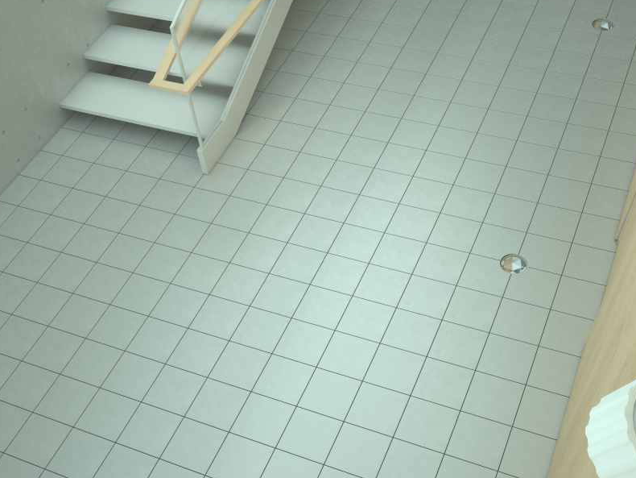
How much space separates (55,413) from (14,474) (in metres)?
0.47

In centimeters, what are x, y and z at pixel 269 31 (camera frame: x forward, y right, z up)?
(643, -41, 167)

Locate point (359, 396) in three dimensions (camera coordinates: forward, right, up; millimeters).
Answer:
(4233, 264, -976)

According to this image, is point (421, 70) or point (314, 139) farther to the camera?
point (421, 70)

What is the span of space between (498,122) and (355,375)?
2.73m

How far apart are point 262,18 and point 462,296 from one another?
300 centimetres

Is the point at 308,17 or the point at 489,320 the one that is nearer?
the point at 489,320

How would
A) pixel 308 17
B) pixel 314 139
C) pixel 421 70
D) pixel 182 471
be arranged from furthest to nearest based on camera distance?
pixel 308 17
pixel 421 70
pixel 314 139
pixel 182 471

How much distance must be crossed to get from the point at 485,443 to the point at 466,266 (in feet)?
4.69

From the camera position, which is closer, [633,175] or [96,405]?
[96,405]

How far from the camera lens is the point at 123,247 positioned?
5354 mm

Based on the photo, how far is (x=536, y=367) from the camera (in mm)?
4297

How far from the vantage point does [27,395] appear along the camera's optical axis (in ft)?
14.5

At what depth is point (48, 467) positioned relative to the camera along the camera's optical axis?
13.2 feet

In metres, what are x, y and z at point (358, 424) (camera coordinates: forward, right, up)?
(4.09, 0.25, -1.12)

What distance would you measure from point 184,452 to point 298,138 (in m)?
3.02

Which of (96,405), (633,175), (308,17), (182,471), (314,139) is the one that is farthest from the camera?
(308,17)

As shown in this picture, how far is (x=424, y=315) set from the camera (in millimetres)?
4671

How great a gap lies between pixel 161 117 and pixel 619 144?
145 inches

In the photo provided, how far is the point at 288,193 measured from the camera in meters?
5.65

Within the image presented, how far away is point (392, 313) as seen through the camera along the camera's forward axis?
470 centimetres

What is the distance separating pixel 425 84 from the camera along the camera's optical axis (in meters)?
6.50

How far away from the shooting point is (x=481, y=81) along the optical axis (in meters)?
6.47
